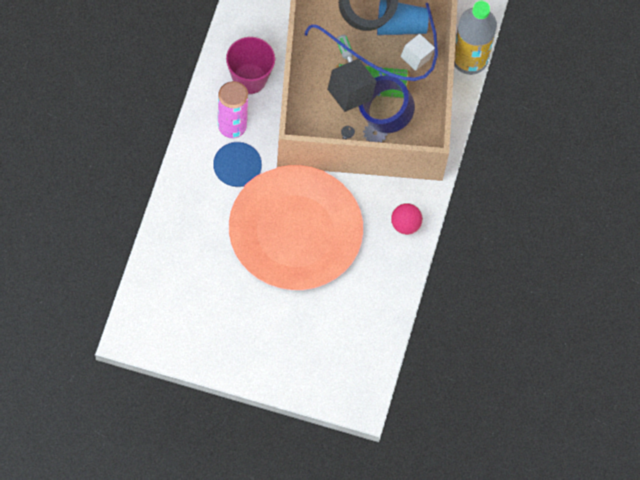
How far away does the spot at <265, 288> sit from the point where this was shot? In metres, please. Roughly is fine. About 4.0 meters.
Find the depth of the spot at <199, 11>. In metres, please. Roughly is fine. About 5.1 meters.
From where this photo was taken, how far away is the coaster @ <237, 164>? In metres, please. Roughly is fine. About 4.1 meters.
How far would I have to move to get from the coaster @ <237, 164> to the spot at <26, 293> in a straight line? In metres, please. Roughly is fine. About 0.9 meters.
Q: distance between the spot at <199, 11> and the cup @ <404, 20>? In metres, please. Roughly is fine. About 1.1 meters.
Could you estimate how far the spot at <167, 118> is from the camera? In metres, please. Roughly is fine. About 5.0 meters.
